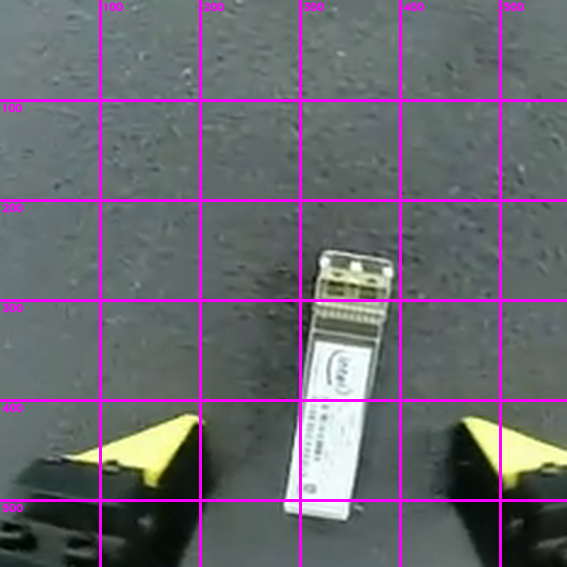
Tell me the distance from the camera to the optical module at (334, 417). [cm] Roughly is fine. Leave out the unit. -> 10
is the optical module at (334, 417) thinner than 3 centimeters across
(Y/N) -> Y.
